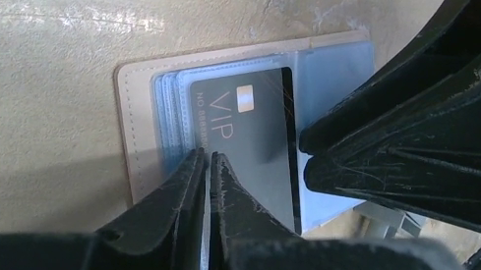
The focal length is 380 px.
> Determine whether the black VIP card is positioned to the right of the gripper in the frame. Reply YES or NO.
YES
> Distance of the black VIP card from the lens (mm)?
166
